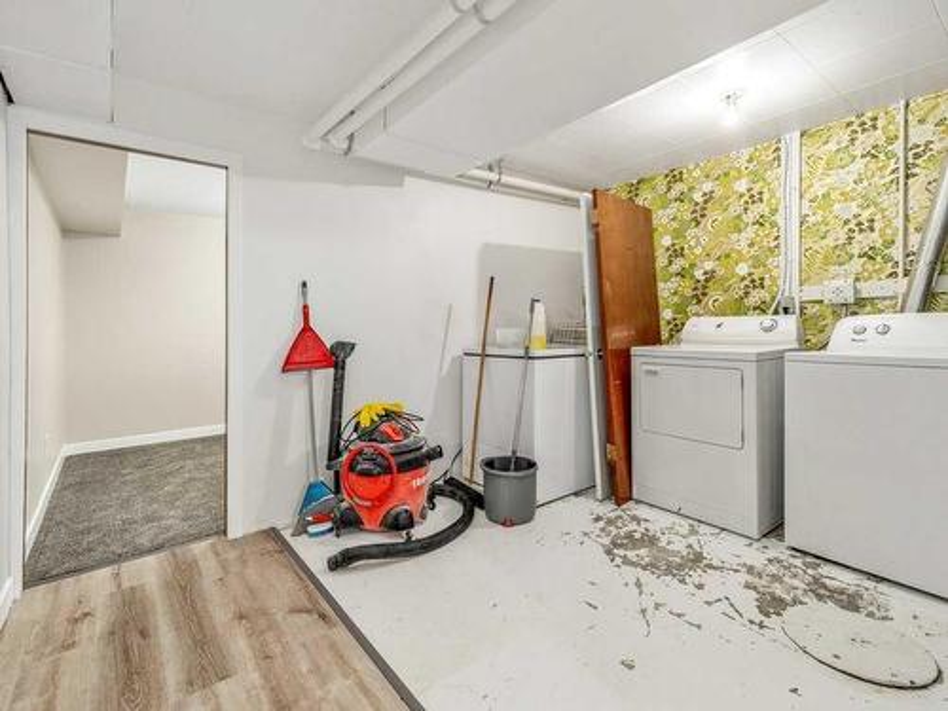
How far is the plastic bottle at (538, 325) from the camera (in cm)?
311.9
